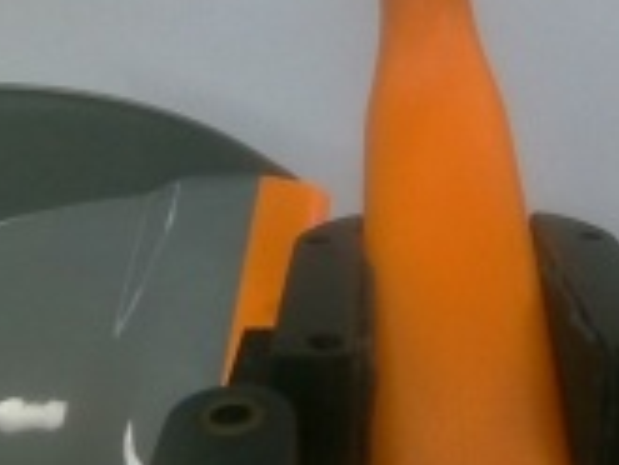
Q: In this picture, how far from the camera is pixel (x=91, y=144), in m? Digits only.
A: 0.195
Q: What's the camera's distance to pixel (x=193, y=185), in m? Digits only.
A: 0.200
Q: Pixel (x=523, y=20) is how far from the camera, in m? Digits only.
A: 0.245
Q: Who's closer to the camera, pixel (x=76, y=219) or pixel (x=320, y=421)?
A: pixel (x=320, y=421)
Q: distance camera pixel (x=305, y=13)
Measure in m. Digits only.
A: 0.251
